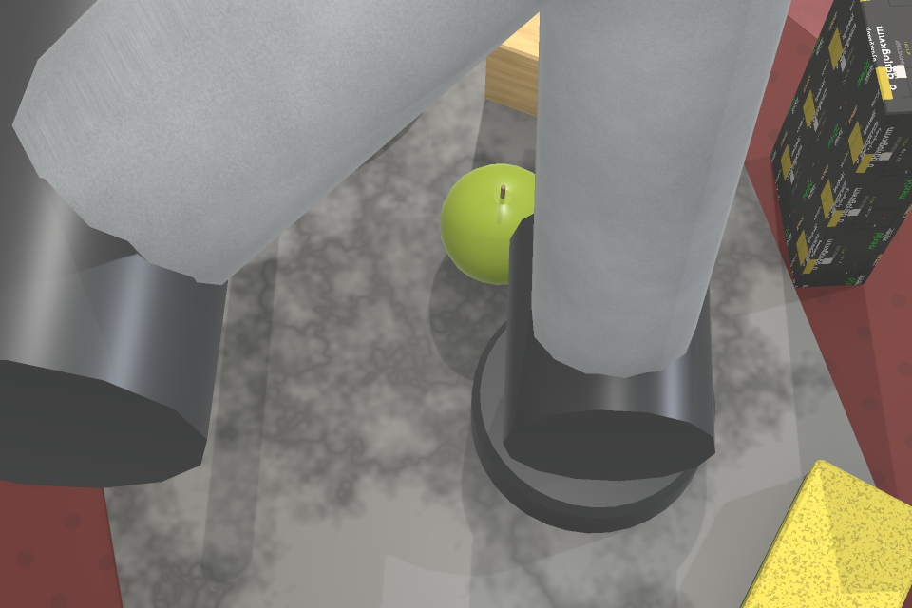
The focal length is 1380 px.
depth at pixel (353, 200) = 77.5 centimeters
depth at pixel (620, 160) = 41.9 centimeters
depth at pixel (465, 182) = 72.0 centimeters
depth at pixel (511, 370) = 60.9 centimeters
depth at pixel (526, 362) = 59.6 centimeters
